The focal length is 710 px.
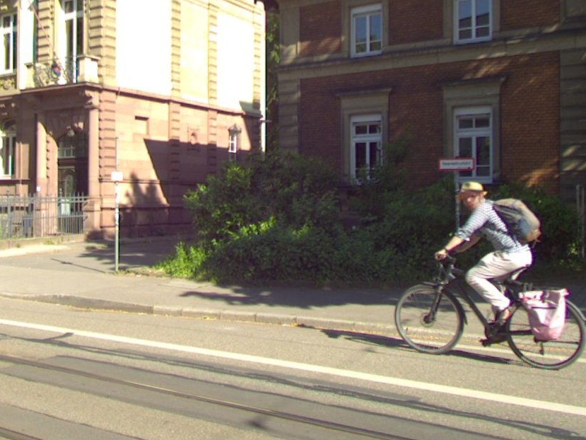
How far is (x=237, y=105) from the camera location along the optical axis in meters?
29.4

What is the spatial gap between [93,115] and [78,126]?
35.3 inches

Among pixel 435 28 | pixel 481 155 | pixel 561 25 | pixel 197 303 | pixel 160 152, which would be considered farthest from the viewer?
pixel 160 152

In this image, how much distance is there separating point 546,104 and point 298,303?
8562mm

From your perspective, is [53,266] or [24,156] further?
[24,156]

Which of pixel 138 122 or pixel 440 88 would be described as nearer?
pixel 440 88

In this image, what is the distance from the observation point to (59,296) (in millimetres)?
12161

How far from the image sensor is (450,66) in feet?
58.4

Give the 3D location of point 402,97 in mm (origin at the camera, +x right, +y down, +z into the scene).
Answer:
(2653, -2990, 18319)

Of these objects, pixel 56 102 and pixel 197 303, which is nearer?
pixel 197 303

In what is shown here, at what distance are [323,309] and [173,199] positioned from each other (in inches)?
588

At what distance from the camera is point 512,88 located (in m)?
17.2

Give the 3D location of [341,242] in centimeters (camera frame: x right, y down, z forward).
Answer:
(83, 39, 1312)

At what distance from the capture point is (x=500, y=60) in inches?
680

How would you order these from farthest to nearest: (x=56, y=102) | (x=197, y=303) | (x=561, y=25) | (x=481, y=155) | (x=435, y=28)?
(x=56, y=102), (x=481, y=155), (x=435, y=28), (x=561, y=25), (x=197, y=303)

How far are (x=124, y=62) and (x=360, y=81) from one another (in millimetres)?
8477

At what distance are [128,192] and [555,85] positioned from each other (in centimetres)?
1295

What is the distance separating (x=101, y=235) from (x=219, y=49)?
10.1 metres

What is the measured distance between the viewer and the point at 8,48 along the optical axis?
2419 cm

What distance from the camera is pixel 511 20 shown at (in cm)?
1722

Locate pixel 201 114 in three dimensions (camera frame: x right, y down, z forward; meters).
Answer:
(-3.54, -3.93, 26.75)

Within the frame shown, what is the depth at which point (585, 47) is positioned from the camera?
16.5 m

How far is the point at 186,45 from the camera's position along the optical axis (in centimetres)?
2600
